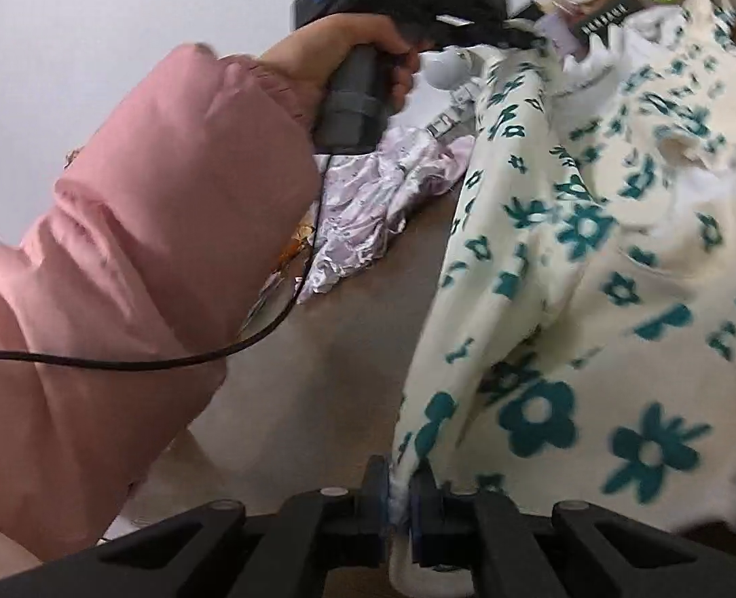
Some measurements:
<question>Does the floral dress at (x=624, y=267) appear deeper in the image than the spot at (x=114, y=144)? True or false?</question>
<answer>False.</answer>
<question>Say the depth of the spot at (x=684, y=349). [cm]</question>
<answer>Approximately 12.4 cm.</answer>
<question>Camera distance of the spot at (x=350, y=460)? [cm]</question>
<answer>Approximately 26.0 cm.</answer>
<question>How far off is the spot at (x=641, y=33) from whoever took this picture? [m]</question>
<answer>Approximately 0.377 m.</answer>
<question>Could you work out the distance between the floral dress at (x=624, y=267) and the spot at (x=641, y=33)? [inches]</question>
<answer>Approximately 14.5 in.</answer>
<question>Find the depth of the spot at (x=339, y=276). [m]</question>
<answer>Approximately 0.568 m.</answer>
